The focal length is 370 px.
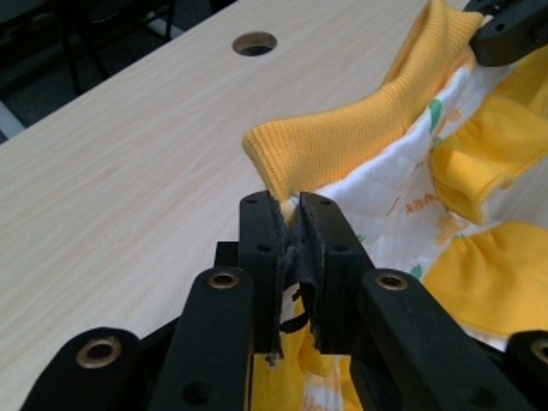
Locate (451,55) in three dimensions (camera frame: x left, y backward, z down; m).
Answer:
(-0.067, -0.145, -0.057)

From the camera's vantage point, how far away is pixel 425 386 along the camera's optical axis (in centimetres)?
4.8

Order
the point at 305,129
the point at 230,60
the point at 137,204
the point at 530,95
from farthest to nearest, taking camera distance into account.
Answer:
the point at 230,60, the point at 137,204, the point at 530,95, the point at 305,129

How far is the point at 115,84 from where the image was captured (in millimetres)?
381

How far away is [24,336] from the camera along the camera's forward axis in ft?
0.746

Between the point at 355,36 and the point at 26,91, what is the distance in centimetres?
153.4

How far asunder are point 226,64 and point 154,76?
0.252 ft

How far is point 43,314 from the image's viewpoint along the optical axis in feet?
0.774

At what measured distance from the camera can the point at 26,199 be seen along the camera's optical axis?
0.293 meters

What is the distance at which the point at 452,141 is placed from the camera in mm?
164

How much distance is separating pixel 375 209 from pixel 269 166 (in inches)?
1.57

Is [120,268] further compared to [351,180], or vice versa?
[120,268]

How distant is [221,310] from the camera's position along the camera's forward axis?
0.061 meters

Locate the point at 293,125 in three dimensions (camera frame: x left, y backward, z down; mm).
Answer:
(-5, -94, -20)

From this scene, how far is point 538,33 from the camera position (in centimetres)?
14.1

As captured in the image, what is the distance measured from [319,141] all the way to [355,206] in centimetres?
2.2

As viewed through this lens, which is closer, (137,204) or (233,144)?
(137,204)
